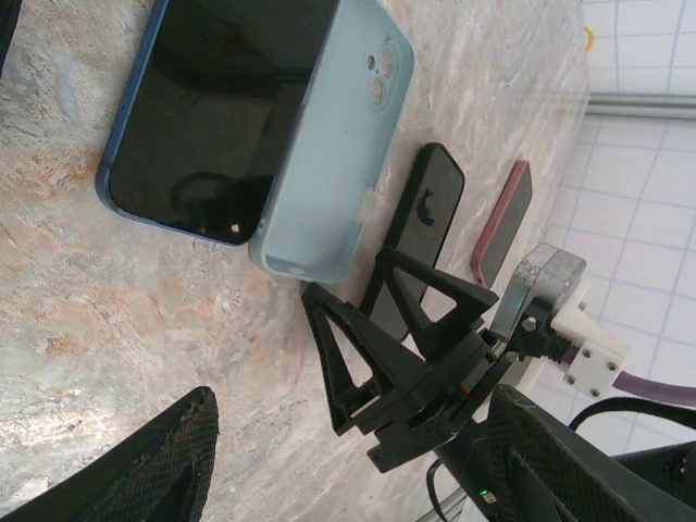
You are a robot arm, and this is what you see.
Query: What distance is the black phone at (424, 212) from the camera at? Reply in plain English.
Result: The camera is 31.7 cm from the black phone at (424, 212).
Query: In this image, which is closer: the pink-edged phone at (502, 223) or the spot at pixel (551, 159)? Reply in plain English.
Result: The pink-edged phone at (502, 223), I think.
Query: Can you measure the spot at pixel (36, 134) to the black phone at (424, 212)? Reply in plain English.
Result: That's roughly 24.3 cm.
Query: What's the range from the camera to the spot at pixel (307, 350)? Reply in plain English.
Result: 26.4 cm from the camera.
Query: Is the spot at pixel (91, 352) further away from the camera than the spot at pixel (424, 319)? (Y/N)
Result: N
